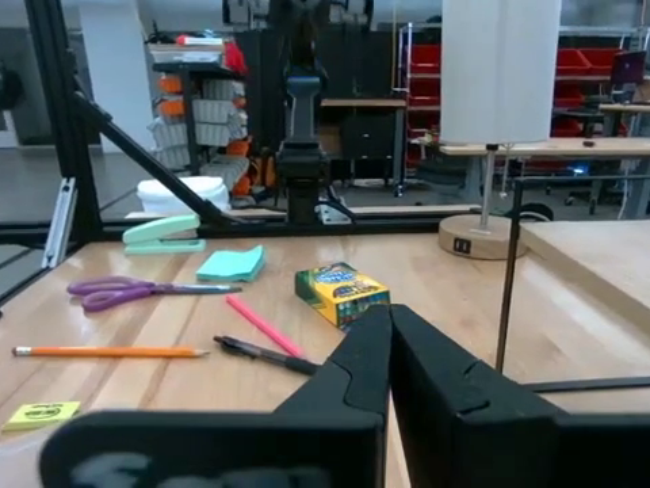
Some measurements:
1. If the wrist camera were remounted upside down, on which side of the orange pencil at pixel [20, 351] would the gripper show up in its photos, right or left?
left
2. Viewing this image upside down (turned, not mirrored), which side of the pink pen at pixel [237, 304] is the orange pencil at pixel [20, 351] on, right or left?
right
